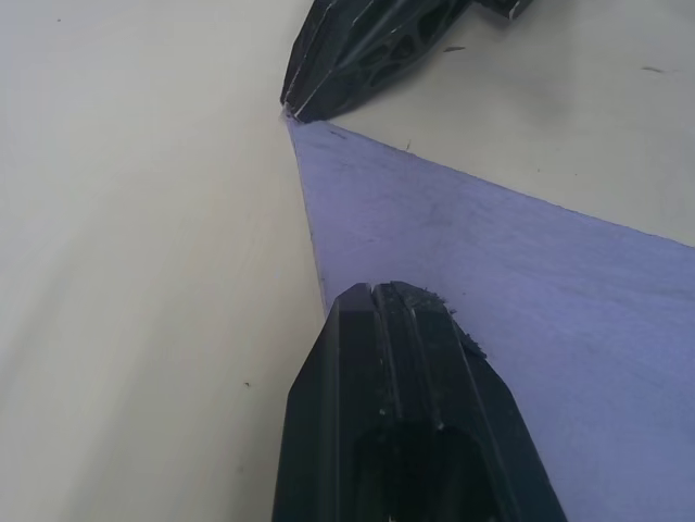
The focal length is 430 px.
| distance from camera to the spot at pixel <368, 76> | 5 in |
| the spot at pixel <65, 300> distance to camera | 4 in |
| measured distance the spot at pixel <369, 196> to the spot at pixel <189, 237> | 2 in |
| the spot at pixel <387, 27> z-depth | 4 in |
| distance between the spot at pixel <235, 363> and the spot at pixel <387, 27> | 4 in |
